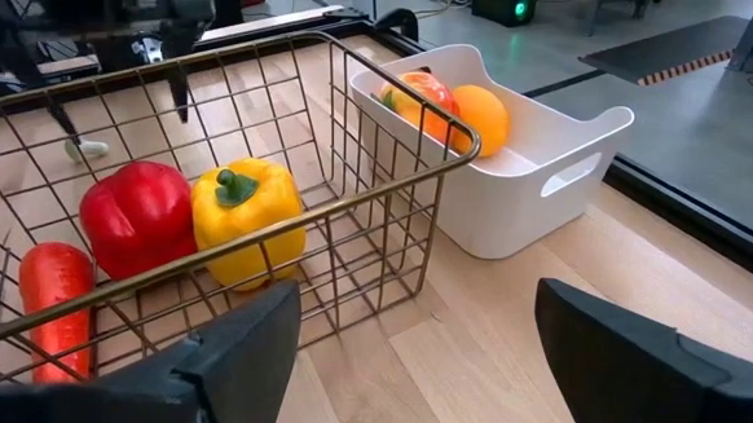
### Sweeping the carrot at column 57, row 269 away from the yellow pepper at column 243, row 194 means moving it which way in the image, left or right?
Left

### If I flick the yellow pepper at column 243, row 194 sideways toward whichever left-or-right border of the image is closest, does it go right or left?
Left

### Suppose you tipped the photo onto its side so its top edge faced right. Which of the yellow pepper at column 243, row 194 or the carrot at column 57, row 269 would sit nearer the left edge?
The carrot

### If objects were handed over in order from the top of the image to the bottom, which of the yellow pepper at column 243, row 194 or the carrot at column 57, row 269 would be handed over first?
The yellow pepper

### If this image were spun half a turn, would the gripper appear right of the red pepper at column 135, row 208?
No

